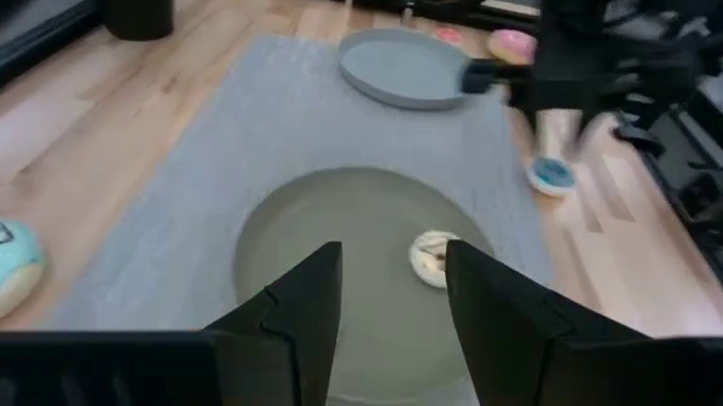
Operator: Pick whichever of the white-iced sprinkled donut located at 429,244 and the small pale donut located at 9,260 is closer to the fingertips.
A) the white-iced sprinkled donut
B) the small pale donut
Robot: A)
